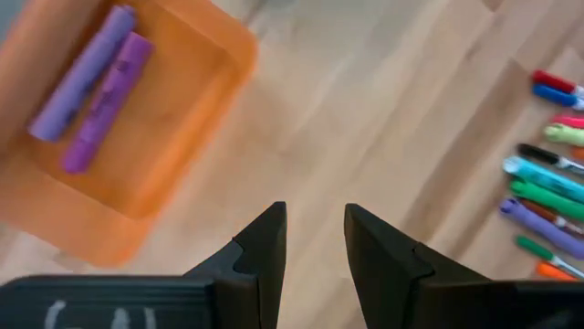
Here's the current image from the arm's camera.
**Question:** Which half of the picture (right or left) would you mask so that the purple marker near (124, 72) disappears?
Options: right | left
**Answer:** left

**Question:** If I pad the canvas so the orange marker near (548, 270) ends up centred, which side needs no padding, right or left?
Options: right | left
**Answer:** left

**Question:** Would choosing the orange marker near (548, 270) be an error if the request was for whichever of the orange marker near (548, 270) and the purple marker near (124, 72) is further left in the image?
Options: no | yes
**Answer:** yes

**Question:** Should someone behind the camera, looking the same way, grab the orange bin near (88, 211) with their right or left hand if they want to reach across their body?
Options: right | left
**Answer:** right

